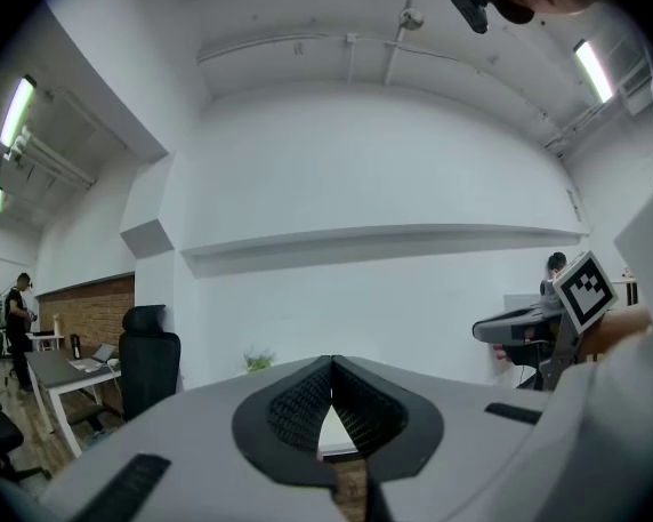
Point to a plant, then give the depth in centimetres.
(x=258, y=360), 79 centimetres
